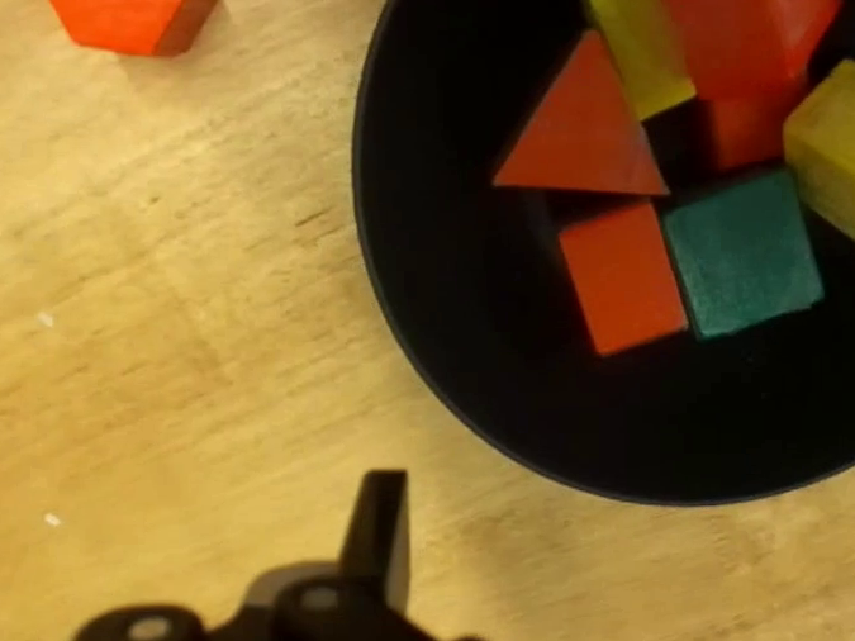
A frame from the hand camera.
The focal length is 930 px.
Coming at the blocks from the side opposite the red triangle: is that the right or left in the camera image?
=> Right.
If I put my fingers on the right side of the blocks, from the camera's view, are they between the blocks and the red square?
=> No.
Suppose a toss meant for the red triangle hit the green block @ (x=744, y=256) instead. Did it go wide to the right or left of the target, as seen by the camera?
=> Right.
